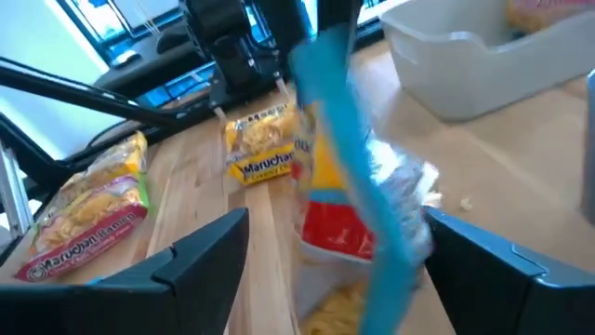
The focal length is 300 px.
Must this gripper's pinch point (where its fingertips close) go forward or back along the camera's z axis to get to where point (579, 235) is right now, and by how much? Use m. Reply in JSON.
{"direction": "forward", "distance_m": 0.055}

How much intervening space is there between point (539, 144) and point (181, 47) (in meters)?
0.74

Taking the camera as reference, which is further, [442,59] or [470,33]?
[470,33]

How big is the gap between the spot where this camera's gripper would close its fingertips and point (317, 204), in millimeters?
35

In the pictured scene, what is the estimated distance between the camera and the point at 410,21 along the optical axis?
322 millimetres

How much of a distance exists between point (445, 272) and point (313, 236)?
0.04 metres

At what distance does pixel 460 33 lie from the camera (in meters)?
0.33

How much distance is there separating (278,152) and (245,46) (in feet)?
0.80

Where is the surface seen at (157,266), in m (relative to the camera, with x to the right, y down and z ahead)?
(-0.031, 0.021, 0.064)

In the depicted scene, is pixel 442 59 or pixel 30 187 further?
pixel 30 187

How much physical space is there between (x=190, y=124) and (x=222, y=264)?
451mm

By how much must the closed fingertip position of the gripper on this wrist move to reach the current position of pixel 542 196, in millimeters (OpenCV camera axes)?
(141, 0, 80)

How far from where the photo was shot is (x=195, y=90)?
0.60 meters

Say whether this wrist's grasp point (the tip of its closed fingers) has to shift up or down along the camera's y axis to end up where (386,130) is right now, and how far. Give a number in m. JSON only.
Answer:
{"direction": "up", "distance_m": 0.056}

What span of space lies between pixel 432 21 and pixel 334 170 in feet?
1.07

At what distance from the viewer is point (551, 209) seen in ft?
0.59

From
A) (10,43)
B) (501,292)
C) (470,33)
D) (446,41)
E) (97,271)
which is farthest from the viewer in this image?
(10,43)

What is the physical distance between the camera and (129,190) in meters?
0.33

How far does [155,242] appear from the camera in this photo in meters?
0.30

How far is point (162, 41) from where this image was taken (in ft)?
2.52

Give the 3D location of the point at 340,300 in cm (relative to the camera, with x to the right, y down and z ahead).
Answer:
(1.0, 3.5, 7.9)

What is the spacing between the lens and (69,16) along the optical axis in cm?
233.5

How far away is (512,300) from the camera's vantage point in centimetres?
6.1

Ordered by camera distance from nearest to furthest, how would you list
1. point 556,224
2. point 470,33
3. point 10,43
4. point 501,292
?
1. point 501,292
2. point 556,224
3. point 470,33
4. point 10,43

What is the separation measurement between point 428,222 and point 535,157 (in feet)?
0.58

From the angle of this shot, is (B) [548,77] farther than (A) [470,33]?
No

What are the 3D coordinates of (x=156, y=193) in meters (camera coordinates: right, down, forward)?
(-0.182, 0.031, 0.372)
